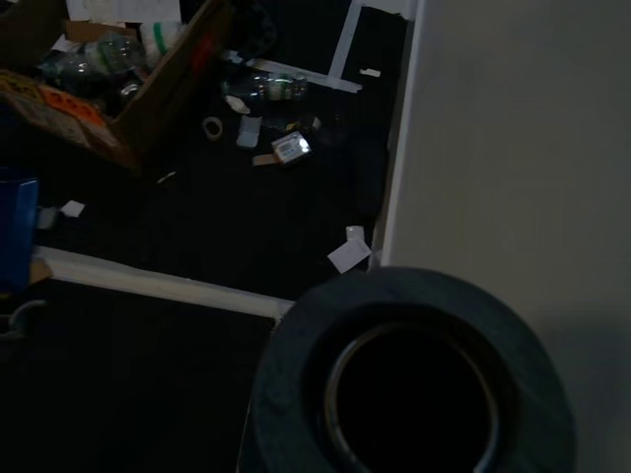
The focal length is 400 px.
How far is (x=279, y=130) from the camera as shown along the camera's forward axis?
32.25 inches

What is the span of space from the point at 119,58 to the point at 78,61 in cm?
7.7

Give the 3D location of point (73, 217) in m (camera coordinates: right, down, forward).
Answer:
(-0.433, -0.029, 0.712)

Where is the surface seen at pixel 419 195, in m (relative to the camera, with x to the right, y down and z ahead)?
(0.170, -0.062, 0.651)

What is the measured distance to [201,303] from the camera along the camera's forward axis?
0.700 metres

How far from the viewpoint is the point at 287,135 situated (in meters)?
0.801

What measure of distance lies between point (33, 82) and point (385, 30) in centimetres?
73.7

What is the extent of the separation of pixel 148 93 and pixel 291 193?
30.4cm

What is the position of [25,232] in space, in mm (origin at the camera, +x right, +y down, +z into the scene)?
(-497, -3, 681)

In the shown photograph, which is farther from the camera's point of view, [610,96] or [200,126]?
[200,126]

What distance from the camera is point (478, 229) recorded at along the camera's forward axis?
467 mm

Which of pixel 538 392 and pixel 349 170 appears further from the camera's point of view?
pixel 349 170

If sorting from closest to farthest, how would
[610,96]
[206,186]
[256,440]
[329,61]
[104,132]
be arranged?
[256,440], [610,96], [104,132], [206,186], [329,61]

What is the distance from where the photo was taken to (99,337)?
662mm

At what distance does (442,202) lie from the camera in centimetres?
56.9

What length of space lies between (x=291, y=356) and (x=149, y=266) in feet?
2.221

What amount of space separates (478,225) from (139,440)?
0.605 meters

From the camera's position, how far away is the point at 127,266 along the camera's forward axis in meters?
0.700

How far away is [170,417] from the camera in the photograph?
2.129 ft

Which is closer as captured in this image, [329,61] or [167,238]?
[167,238]

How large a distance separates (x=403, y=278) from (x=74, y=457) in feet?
2.401

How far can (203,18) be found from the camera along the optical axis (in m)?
0.712

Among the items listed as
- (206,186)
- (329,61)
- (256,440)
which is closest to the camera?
(256,440)
